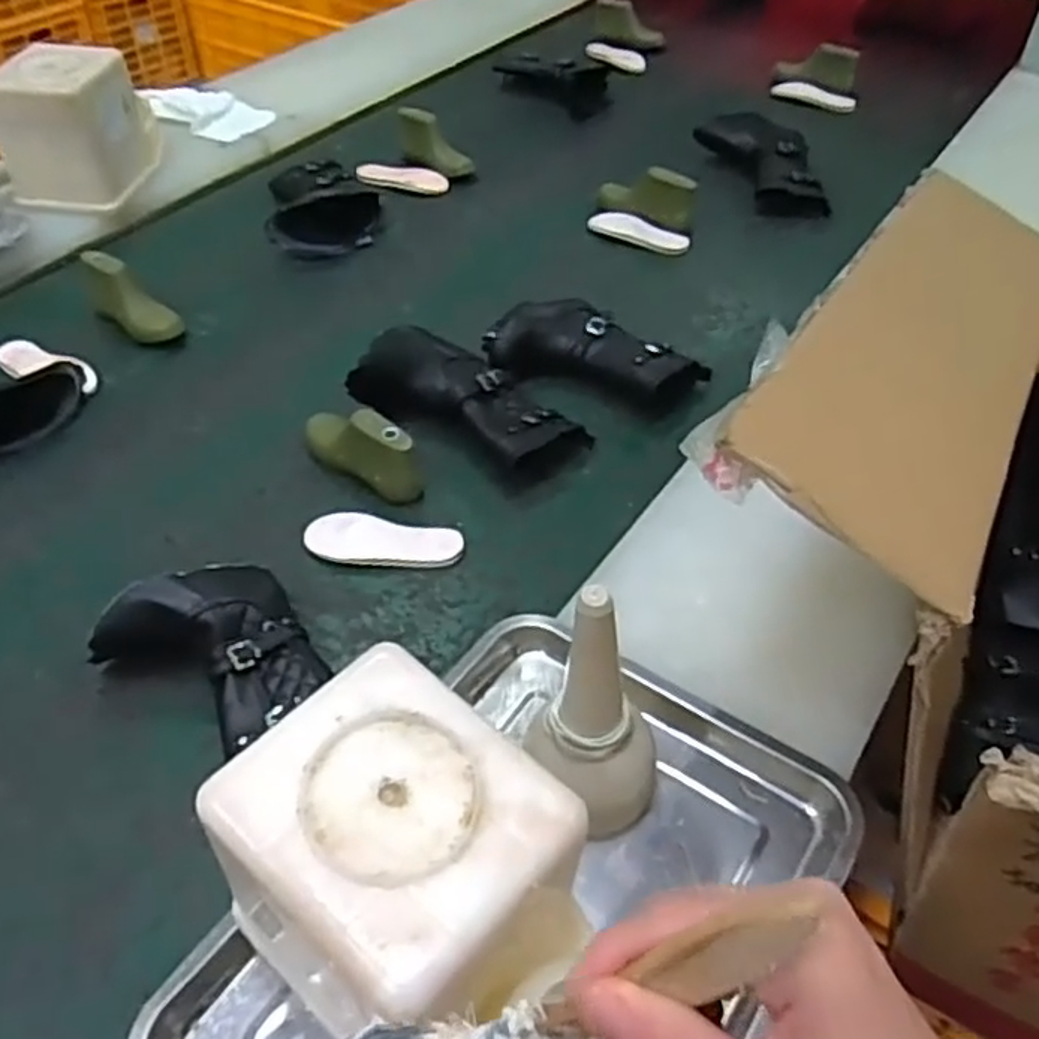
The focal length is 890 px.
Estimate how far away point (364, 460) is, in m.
0.850
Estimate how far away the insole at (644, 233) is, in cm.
123.1
